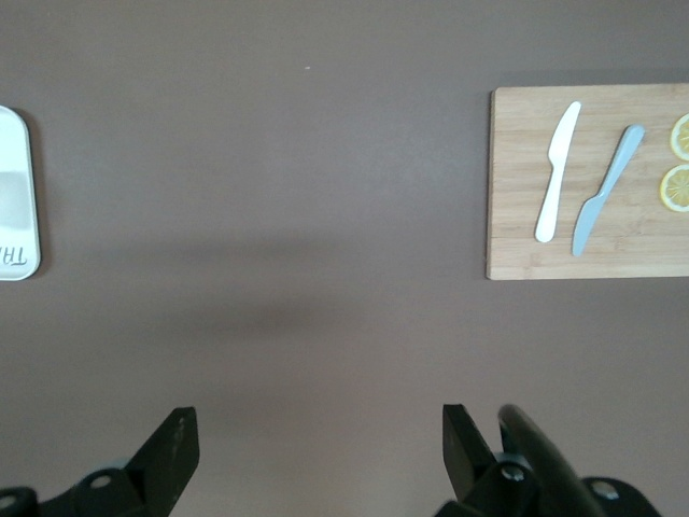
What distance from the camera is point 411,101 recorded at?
51.8 centimetres

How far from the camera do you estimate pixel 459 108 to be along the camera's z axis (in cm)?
51.9

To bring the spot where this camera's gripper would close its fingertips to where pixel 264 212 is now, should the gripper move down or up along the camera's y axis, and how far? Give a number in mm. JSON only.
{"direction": "up", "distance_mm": 121}

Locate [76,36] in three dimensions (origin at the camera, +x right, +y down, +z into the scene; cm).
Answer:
(-33.2, -27.6, 50.8)

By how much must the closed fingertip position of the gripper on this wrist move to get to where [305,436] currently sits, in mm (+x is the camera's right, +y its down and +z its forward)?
(-48, 189, 422)

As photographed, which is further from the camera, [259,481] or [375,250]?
[259,481]

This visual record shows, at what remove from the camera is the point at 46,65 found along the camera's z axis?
51.3cm

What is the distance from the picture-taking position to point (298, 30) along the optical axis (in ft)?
1.661

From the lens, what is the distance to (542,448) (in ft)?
0.357

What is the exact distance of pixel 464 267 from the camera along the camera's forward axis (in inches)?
21.60

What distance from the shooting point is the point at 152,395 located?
57.8 cm

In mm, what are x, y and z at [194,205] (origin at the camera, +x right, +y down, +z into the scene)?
(-197, -71, 538)

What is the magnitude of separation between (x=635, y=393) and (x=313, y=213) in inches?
20.03

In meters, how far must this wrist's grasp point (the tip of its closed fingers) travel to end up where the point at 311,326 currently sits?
0.401

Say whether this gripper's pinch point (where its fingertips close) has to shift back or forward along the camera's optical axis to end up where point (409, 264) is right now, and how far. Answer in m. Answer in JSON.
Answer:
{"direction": "forward", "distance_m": 0.385}

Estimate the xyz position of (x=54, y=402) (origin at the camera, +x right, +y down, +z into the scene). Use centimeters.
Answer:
(-41.1, 20.0, 57.9)

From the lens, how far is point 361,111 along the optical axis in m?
0.520

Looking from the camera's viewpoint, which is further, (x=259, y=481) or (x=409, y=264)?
(x=259, y=481)

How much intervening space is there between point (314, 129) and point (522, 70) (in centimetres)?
26.8

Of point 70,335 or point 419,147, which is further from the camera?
point 70,335

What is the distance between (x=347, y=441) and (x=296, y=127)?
0.431 m

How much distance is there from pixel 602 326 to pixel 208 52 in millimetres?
625

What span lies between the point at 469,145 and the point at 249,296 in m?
0.346

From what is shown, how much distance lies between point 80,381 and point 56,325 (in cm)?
8.4

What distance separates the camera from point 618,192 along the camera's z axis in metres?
0.519
